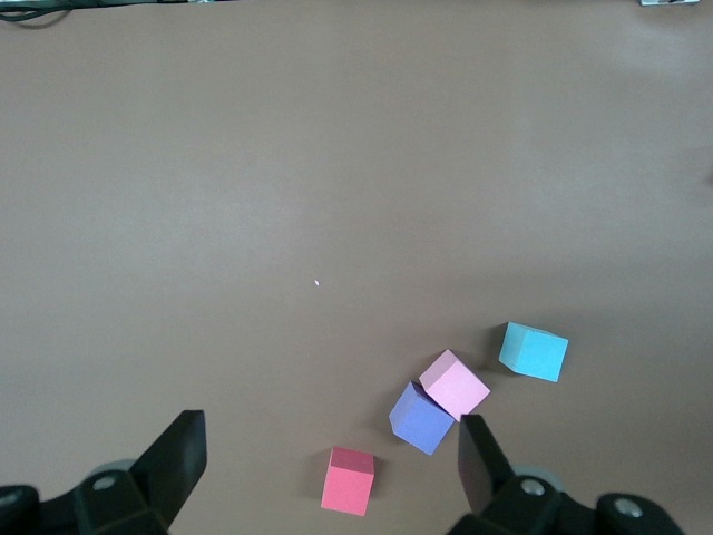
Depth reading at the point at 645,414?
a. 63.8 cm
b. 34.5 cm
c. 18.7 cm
a

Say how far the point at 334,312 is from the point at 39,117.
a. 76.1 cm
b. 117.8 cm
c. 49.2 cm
c

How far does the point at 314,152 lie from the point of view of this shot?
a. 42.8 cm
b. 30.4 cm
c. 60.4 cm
c

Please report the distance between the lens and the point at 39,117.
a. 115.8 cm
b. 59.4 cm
b

